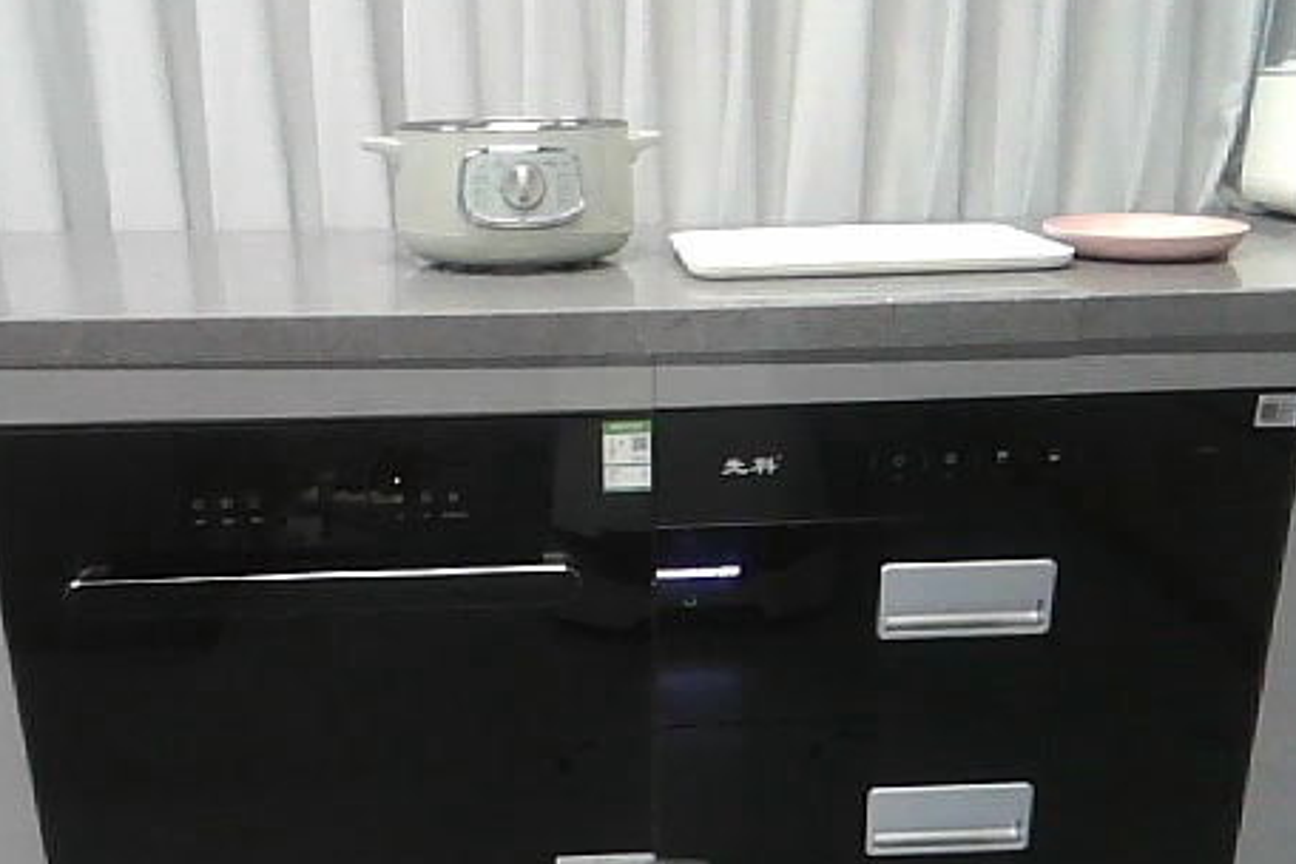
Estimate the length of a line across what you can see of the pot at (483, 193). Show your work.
True size ≈ 23.8 cm
Opposite edges: (393, 193), (632, 193)
Size in the image = 632 - 393 = 239 px
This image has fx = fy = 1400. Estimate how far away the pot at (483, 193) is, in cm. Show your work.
Distance = focal length · true size / size in the image = 1400 · 23.8 / 239 = 139.4 cm
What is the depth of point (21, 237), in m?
1.69
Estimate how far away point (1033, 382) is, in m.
1.25
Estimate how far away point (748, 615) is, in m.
1.31
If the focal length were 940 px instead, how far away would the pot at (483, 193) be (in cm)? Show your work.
Distance = focal length · true size / size in the image = 940 · 23.8 / 239 = 93.6 cm
